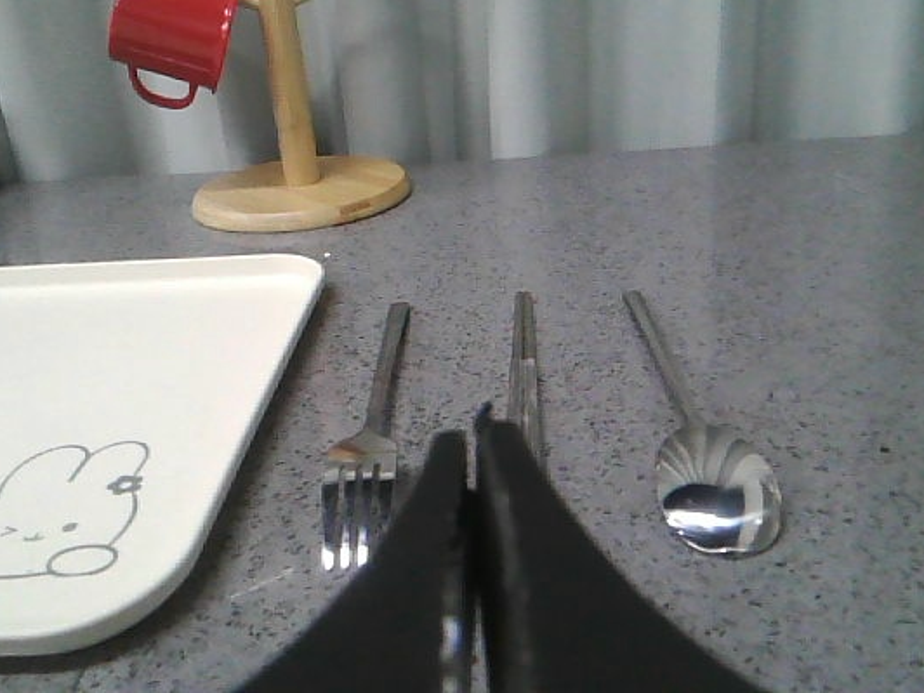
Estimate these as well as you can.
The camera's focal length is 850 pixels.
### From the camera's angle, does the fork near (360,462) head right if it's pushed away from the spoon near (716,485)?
no

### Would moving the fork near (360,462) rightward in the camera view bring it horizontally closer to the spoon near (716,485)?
yes

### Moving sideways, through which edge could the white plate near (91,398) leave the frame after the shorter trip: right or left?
left

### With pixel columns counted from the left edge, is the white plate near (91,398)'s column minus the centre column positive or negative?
negative

